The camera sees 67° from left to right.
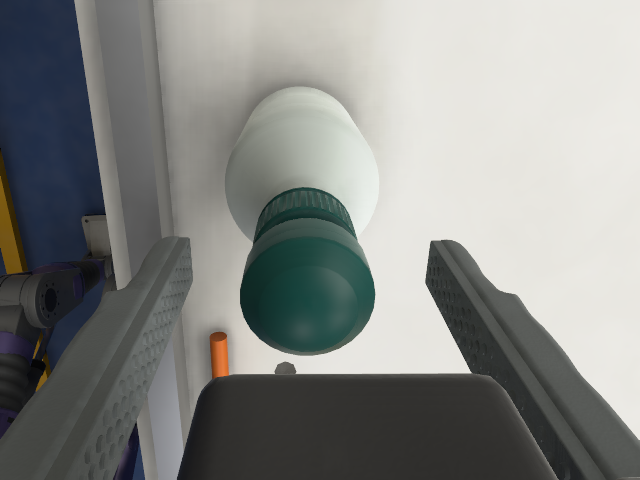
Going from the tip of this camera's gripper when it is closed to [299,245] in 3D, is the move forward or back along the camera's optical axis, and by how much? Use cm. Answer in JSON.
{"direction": "back", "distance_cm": 5.4}

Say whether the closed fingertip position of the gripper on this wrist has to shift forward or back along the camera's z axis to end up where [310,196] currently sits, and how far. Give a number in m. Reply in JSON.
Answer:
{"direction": "back", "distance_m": 0.022}

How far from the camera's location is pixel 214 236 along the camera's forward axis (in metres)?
0.312

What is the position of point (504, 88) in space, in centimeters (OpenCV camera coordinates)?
(10.7, -8.8, 28.4)

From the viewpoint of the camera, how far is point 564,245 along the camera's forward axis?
326 millimetres

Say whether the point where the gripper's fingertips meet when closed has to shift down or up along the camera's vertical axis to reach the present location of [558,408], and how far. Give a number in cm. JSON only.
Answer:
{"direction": "down", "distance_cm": 2.5}

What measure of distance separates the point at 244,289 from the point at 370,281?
0.031 meters

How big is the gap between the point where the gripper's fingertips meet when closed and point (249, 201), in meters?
0.036

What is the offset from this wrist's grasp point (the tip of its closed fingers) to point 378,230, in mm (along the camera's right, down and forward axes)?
(41, -13, 147)

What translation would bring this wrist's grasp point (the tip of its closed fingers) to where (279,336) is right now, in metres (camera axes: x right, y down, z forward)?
(-0.007, 0.016, -0.051)

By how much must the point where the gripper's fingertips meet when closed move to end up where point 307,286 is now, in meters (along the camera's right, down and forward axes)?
(0.000, 0.004, -0.057)

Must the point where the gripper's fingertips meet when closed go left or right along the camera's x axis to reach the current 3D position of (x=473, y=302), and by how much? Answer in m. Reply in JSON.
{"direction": "right", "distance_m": 0.044}

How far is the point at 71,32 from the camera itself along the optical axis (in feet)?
3.494

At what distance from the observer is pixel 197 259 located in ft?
1.041

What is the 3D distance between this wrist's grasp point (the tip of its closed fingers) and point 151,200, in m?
0.140

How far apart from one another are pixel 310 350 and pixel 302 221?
3.2 cm

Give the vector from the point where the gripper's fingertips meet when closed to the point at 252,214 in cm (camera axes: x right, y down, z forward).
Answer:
(-2.3, -1.7, 1.8)

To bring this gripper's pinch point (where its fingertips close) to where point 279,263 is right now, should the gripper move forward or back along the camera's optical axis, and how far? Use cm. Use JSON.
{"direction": "back", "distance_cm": 5.5}

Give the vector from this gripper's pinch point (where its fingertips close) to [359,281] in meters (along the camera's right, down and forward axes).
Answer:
(0.012, 0.003, -0.052)

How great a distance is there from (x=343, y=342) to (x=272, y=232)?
33mm
